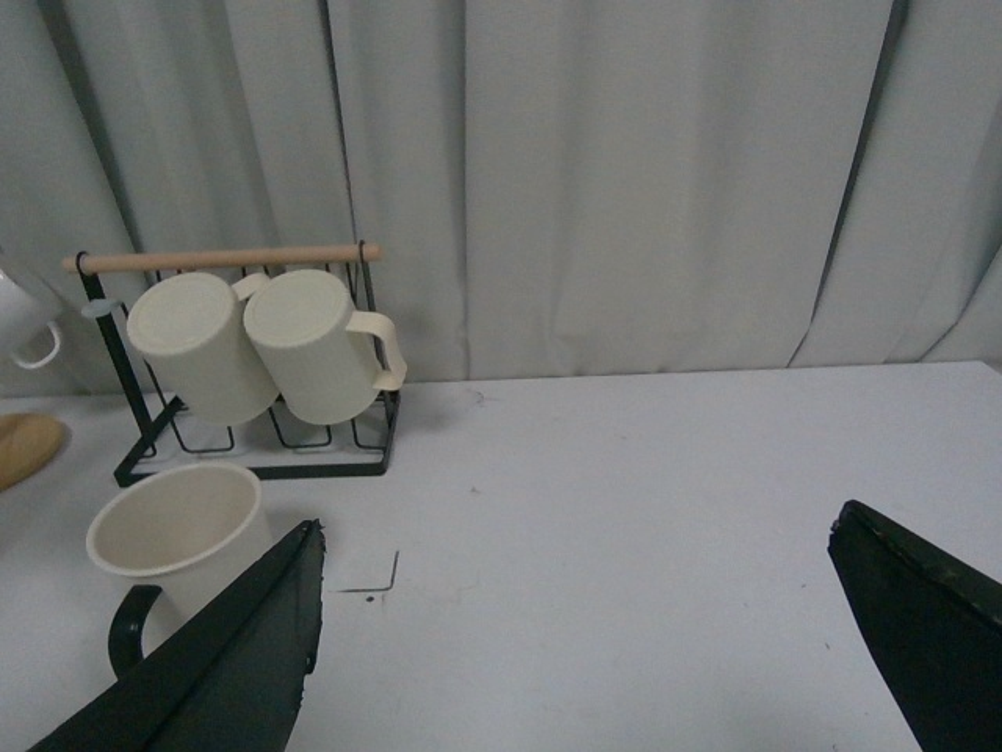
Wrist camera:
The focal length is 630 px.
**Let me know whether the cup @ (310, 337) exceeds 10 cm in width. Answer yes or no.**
no

